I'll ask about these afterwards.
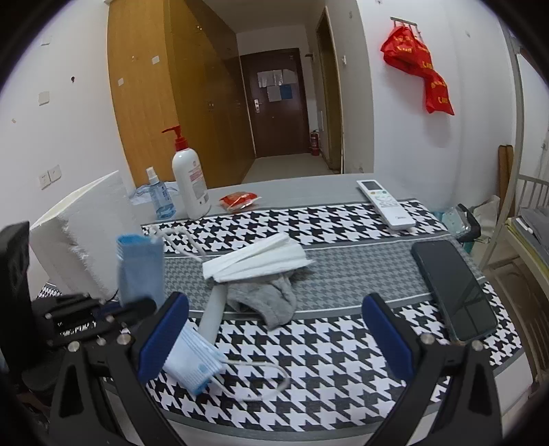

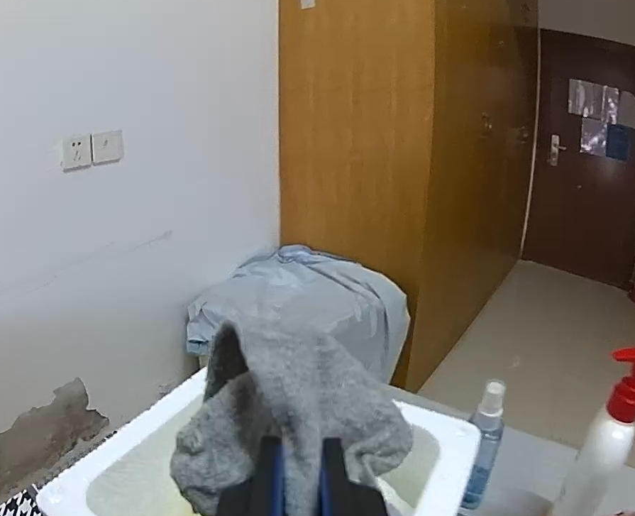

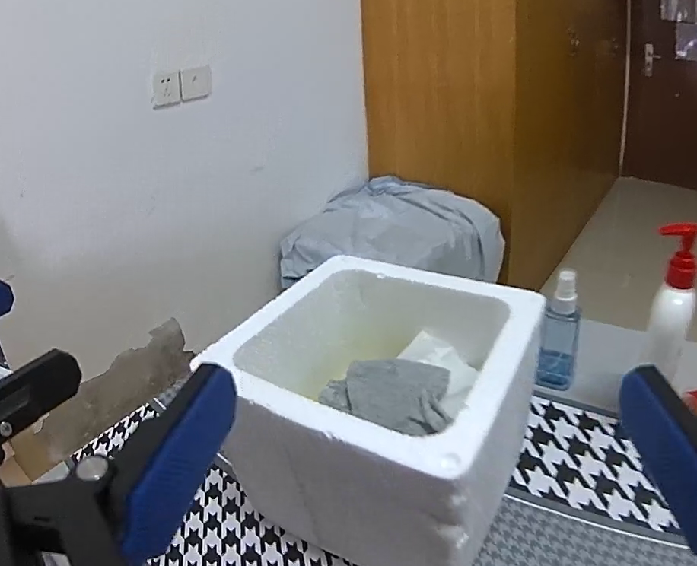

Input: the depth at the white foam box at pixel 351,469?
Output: 8.9 in
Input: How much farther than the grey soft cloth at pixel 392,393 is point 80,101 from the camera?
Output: 22.1 in
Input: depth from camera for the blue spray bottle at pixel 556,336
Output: 16.5 in
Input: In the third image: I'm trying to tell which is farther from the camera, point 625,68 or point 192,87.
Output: Point 625,68
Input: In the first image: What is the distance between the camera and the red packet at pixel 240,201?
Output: 16.2 in
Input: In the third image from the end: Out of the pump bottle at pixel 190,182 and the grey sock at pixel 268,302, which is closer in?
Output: The grey sock
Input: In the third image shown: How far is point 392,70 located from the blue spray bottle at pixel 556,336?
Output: 53.1 in
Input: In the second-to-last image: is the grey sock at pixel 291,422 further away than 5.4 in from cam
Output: No
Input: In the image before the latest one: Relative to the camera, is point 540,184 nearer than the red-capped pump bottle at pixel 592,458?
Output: No
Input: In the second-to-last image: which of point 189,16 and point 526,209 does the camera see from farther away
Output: Point 526,209
